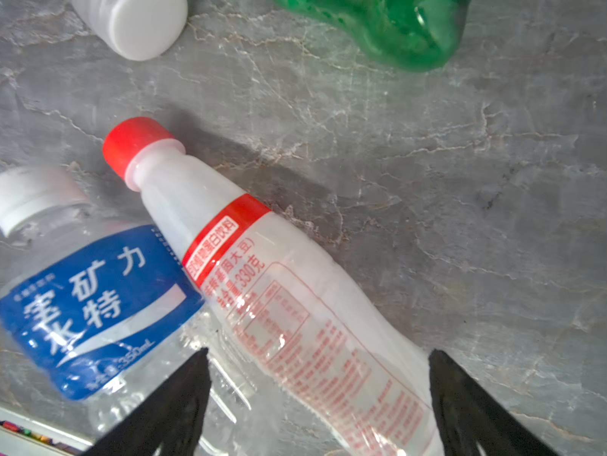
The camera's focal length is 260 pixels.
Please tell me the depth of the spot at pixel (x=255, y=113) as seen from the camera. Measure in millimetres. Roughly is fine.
137
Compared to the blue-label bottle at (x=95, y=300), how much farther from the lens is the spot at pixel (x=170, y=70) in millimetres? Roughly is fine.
36
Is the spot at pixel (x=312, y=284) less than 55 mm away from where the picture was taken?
nope
